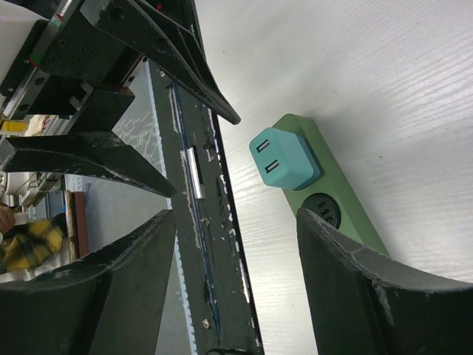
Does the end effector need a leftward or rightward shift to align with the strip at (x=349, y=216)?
right
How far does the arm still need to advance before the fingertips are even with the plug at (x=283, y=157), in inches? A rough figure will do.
3 in
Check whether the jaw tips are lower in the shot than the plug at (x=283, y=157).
yes
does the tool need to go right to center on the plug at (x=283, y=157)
yes
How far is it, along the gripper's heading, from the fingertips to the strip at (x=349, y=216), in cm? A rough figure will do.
5 cm
